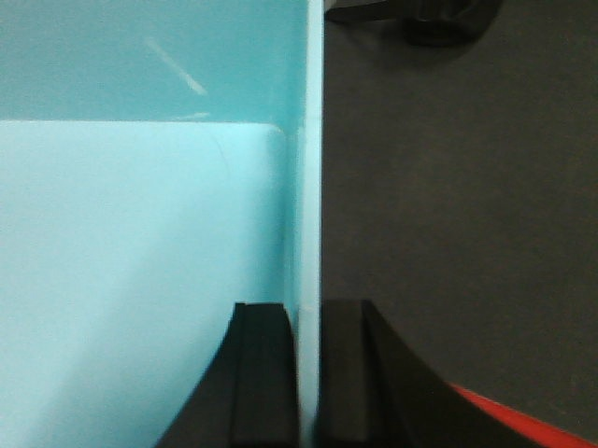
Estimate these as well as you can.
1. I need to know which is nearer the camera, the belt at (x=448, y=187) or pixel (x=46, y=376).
pixel (x=46, y=376)
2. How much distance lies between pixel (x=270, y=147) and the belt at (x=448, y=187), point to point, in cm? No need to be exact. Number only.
38
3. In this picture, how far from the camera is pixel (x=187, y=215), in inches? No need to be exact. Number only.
8
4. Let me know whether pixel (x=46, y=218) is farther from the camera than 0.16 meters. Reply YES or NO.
YES
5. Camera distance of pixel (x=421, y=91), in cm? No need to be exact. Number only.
66
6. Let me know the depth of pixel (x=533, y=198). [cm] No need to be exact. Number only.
56
